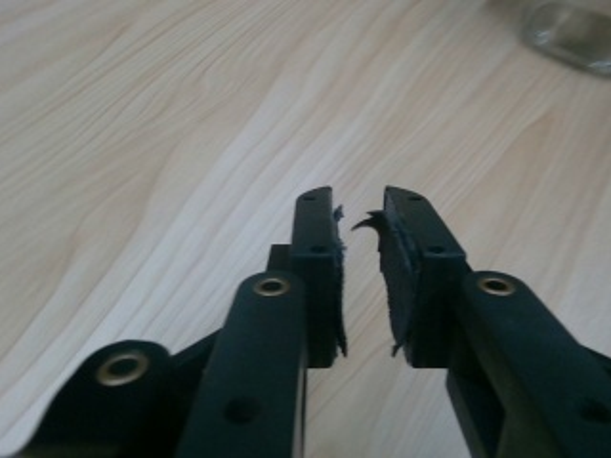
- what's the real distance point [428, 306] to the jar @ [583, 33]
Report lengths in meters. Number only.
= 0.250
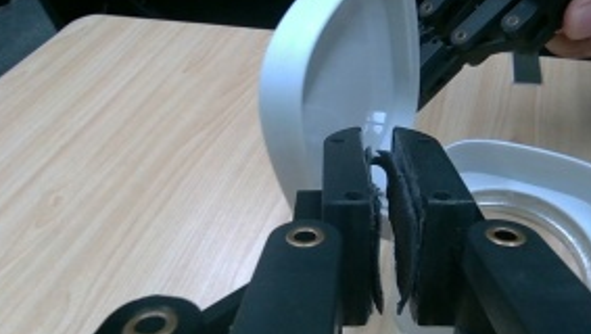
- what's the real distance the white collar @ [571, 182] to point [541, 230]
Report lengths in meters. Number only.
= 0.042
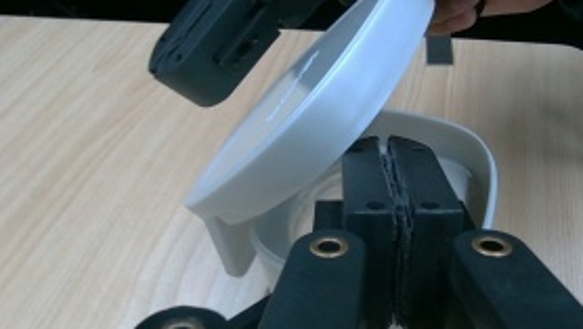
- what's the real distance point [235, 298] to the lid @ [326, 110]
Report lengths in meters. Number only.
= 0.179
